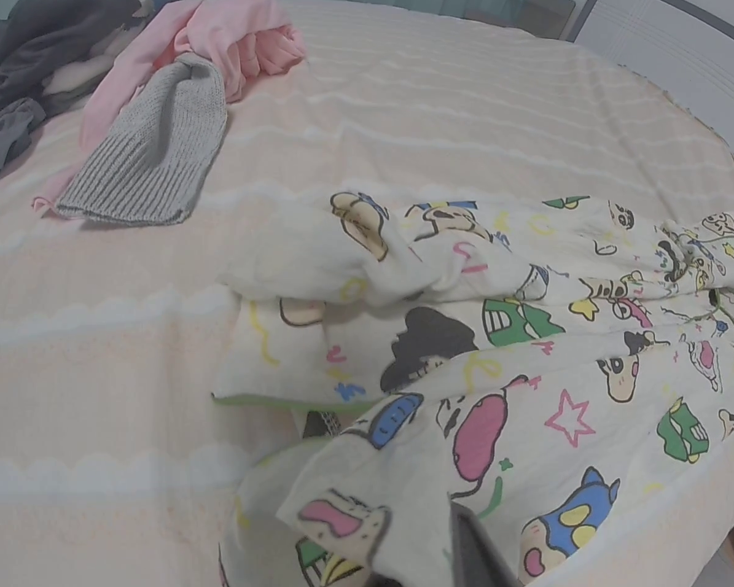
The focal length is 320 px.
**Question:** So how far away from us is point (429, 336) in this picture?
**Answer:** The camera is 13.9 centimetres from point (429, 336).

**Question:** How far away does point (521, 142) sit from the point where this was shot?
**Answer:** I'd say 31.4 centimetres.

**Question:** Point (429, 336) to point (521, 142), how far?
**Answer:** Estimated: 29.3 centimetres.

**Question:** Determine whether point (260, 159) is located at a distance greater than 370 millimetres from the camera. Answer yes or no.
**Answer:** no

